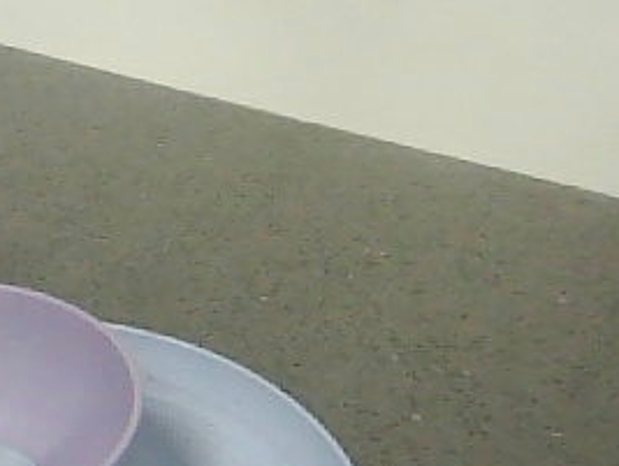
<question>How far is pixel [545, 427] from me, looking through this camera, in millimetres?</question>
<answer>466mm</answer>
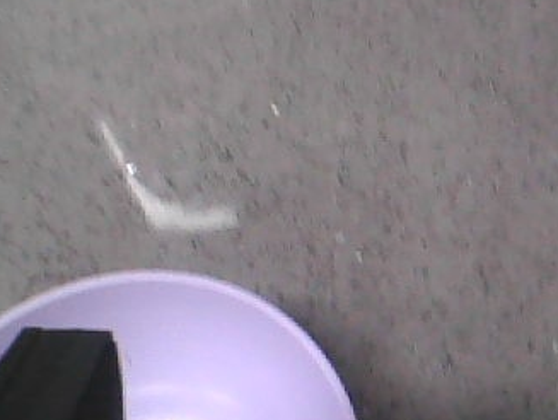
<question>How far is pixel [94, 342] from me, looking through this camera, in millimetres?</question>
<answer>109mm</answer>
